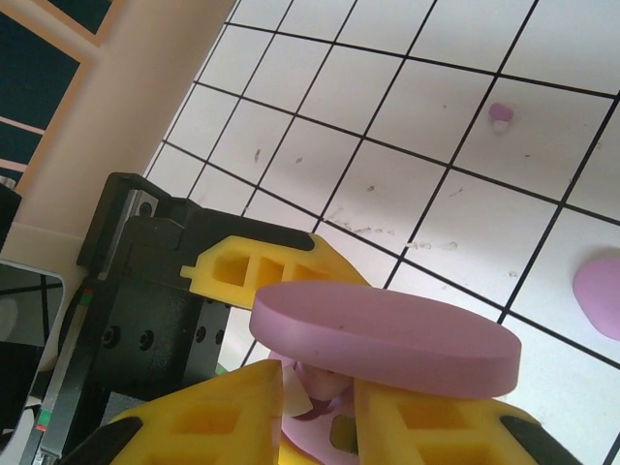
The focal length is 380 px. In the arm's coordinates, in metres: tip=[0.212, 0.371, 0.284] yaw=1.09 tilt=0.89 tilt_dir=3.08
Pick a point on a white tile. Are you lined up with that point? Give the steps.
White tile: pixel (427, 111)
Spot straight below the gripper: (319, 377)
Gap right in the image ≈ 0.002 m
Gap up in the image ≈ 0.246 m
Image right, in the arm's axes = (cos(yaw), sin(yaw)) = (cos(1.09), sin(1.09)) = (0.462, 0.887)
Image up, in the arm's axes = (-sin(yaw), cos(yaw)) = (-0.887, 0.462)
Move = gap right * image right + gap up * image up = 0.002 * (0.462, 0.887) + 0.246 * (-0.887, 0.462) = (-0.217, 0.115) m
Target = tip + move = (0.212, 0.371) + (-0.217, 0.115) = (-0.005, 0.486) m
Length of the move = sqrt((-0.217)^2 + 0.115^2) = 0.246 m
Lined up (within 0.02 m)? 0.246 >= 0.02, so no
